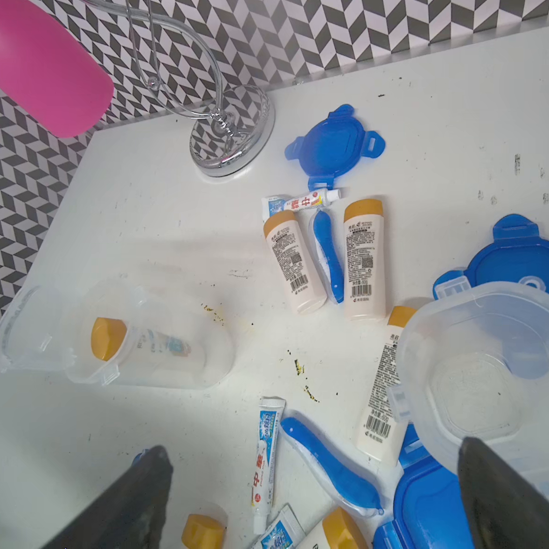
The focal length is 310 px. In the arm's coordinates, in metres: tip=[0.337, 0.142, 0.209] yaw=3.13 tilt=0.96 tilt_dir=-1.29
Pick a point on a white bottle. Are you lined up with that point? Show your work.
White bottle: at (156, 346)
Where the gripper would land if lowered straight down: (385, 449)
Gap right in the image ≈ -0.158 m
Gap up in the image ≈ 0.068 m
Image right, in the arm's axes = (cos(yaw), sin(yaw)) = (cos(3.13), sin(3.13)) = (-1.000, 0.012)
Image up, in the arm's axes = (-sin(yaw), cos(yaw)) = (-0.012, -1.000)
Move = gap right × image right + gap up × image up = -0.158 × (-1.000, 0.012) + 0.068 × (-0.012, -1.000) = (0.157, -0.070) m
New position = tip + move = (0.337, 0.142) + (0.157, -0.070) = (0.494, 0.072) m
Distance to move = √(0.157² + (-0.070)²) = 0.172 m
Lined up (within 0.02 m)? 0.172 ≥ 0.02, so no
